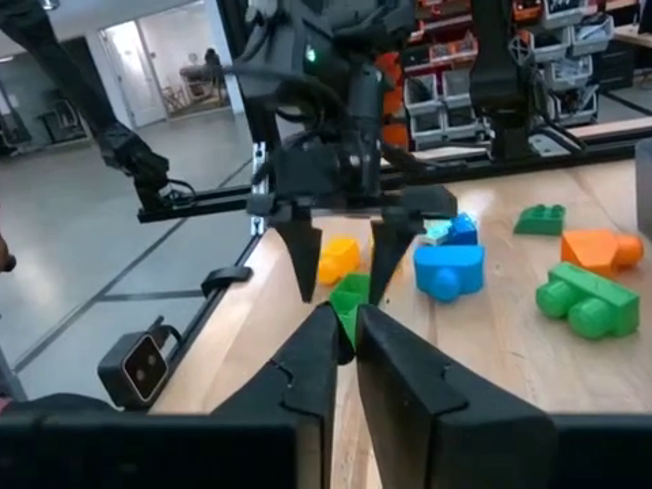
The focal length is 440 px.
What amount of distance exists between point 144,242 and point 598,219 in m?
2.997

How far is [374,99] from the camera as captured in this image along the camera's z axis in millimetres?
367

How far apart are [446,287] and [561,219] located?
0.556ft

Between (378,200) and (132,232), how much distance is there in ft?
10.680

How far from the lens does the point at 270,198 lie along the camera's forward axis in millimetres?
393

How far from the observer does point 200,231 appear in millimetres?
3052

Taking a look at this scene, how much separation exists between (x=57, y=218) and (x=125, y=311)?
7.326 feet

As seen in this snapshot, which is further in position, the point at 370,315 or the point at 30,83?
the point at 30,83

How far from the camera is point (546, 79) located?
208.6 centimetres

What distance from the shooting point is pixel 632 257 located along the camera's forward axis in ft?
1.299

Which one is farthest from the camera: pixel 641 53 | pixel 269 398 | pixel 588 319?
pixel 641 53

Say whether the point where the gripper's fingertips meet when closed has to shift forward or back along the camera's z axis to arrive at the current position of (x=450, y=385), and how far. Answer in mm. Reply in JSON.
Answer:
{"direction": "back", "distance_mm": 43}

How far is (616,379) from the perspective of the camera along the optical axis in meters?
0.304

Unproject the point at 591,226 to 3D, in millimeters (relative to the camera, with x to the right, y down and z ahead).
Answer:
(283, -20, 487)

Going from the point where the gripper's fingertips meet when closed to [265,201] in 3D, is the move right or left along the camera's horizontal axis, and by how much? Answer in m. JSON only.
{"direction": "left", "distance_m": 0.059}

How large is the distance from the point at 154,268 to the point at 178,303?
561mm

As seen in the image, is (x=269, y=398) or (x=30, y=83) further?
(x=30, y=83)

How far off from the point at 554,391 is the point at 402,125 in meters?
2.504

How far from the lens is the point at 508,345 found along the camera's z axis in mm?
350

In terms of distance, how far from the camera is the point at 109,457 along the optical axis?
34 mm

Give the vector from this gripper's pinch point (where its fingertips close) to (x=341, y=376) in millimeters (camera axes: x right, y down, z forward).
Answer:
(8, 87, 244)

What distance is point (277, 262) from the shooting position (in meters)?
0.557

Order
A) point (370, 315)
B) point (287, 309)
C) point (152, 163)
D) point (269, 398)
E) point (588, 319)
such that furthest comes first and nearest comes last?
point (152, 163) > point (287, 309) > point (588, 319) > point (370, 315) > point (269, 398)

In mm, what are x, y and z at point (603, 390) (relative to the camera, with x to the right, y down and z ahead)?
(181, 96, 298)

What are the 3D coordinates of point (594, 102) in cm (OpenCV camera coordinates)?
(121.9, -64.8, 207.8)

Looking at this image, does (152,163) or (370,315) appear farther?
(152,163)

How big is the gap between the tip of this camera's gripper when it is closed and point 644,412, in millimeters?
267
